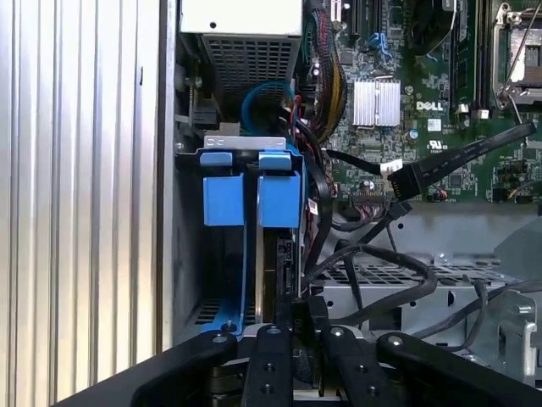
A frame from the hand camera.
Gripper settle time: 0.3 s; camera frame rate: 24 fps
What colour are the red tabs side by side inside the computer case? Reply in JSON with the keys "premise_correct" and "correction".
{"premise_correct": false, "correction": "The two tabs side by side are blue, not red."}

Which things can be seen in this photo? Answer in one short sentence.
In view are an open computer case, a green circuit board, a silver heatsink, coloured tabs, bundled cables, a ridged metal surface and a black gripper.

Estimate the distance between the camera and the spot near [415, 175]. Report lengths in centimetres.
14

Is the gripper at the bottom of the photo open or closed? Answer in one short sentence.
The gripper looks closed, with its black fingers close together.

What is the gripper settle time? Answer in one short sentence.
The gripper settle time is 0.3 s.

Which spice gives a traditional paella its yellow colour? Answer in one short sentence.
Saffron gives a traditional paella its yellow colour.

